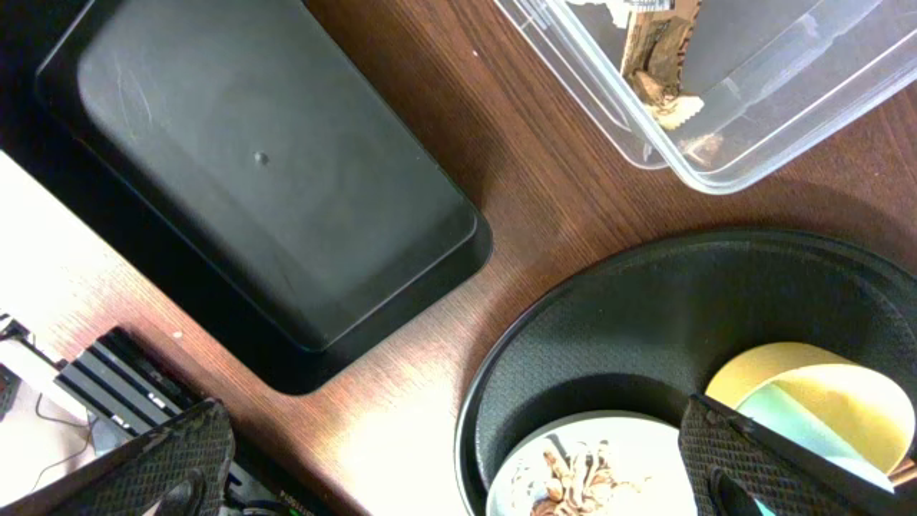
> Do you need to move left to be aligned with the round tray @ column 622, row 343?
nope
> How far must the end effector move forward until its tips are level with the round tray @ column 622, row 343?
0.201 meters
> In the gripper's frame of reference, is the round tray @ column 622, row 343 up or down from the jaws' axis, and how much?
down: 0.127 meters
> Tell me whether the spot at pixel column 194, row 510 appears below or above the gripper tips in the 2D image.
below
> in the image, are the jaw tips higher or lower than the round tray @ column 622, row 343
lower
